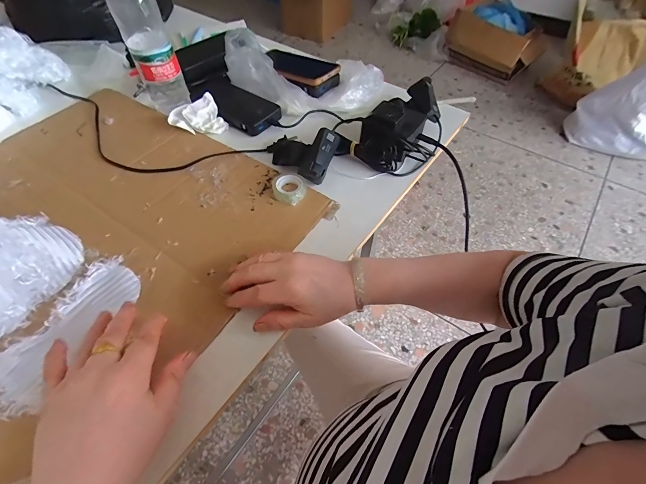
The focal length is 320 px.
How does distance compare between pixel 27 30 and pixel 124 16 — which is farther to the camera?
pixel 27 30

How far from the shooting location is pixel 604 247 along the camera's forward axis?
1379 millimetres

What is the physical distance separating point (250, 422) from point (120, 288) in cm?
80.0

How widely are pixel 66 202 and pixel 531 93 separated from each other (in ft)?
7.996

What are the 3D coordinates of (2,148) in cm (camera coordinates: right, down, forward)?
(-50.8, -14.9, 51.2)

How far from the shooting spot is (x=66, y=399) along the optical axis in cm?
22.1

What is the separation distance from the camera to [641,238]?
55.08 inches

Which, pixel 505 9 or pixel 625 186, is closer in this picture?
pixel 625 186

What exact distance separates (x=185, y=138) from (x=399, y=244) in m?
1.022

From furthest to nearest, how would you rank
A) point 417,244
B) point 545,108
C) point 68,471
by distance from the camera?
1. point 545,108
2. point 417,244
3. point 68,471

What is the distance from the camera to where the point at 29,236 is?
0.358 metres

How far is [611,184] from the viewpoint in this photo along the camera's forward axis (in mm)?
1600

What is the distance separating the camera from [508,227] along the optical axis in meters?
1.411

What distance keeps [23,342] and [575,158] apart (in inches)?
86.12

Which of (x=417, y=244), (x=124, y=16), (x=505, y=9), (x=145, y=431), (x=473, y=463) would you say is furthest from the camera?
(x=505, y=9)

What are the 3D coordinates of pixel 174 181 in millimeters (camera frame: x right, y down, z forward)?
(-211, -86, 458)

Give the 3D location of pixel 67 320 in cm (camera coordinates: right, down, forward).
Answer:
(-26.0, 8.1, 32.6)

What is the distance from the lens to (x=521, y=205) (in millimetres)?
1506

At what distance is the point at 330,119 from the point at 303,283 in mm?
358

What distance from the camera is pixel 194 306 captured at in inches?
13.40

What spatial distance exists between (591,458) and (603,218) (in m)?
1.765

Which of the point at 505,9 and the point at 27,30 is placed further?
the point at 505,9

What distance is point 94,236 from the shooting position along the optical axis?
0.403 metres
